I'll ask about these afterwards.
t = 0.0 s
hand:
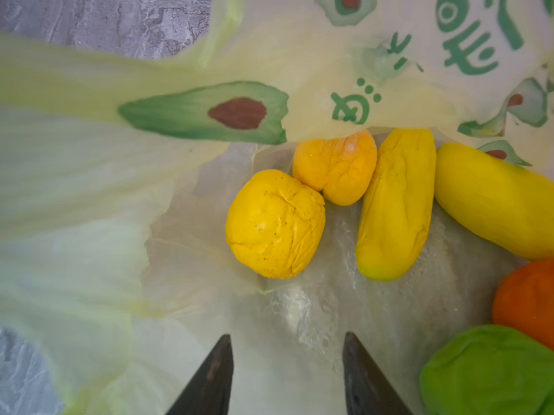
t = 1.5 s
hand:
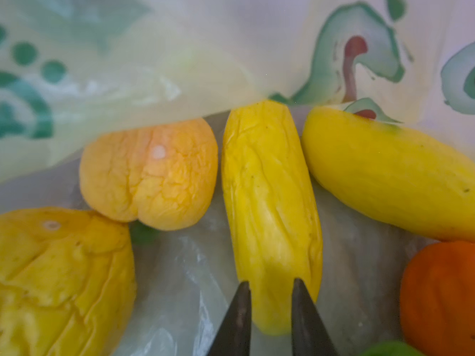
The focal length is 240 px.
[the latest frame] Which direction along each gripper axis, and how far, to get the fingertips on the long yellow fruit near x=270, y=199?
2 millimetres right, 19 millimetres up, 32 millimetres forward.

